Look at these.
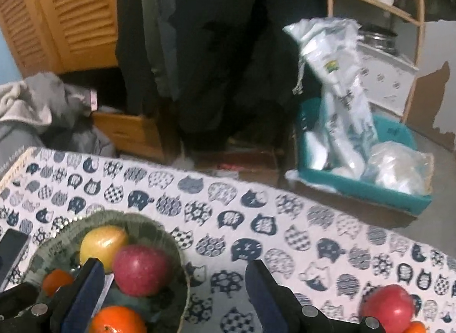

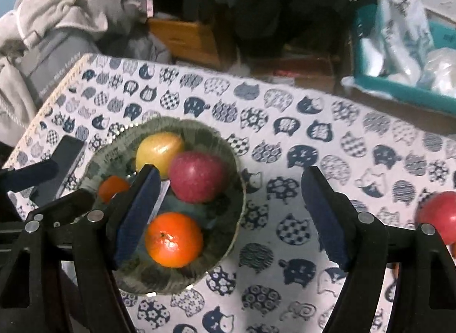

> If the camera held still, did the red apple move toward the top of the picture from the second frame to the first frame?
no
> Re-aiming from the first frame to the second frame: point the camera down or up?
down
